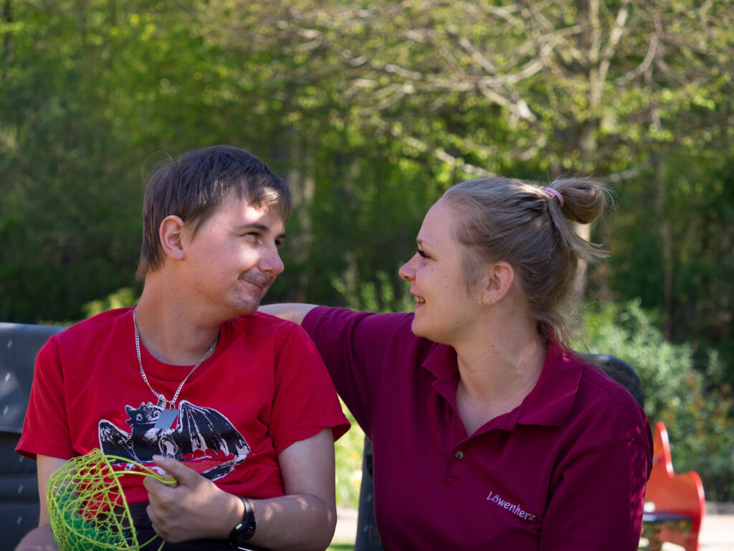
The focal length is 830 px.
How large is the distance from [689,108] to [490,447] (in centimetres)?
816

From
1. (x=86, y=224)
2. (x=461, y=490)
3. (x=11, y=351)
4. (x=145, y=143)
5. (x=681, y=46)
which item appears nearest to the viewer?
(x=461, y=490)

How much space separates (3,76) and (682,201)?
10.2 meters

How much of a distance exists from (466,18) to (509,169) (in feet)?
12.0

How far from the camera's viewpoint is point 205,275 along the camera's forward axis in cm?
234

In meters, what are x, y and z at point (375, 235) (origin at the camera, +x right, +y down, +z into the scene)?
(0.13, -0.58, 12.02)

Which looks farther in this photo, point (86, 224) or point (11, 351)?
point (86, 224)

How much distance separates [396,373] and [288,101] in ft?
35.3

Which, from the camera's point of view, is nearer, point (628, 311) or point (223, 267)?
point (223, 267)

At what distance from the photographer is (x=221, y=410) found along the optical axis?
2311 millimetres

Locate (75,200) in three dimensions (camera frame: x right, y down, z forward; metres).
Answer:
(-3.97, -1.02, 11.27)

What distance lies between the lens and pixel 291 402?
2.34 meters

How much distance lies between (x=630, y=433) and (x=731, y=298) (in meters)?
9.54

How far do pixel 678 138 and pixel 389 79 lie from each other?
332cm

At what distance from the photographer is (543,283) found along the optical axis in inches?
95.7

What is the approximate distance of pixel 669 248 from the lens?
440 inches

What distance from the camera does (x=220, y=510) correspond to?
6.69ft

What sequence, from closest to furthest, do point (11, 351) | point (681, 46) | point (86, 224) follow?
point (11, 351) < point (681, 46) < point (86, 224)

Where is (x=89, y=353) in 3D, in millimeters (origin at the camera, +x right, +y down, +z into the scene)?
(-801, 224, 2383)

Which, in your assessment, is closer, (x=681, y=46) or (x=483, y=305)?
(x=483, y=305)

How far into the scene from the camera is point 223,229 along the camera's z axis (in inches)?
92.0

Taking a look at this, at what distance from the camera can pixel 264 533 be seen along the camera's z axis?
2.14 m

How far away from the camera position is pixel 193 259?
2.34 meters
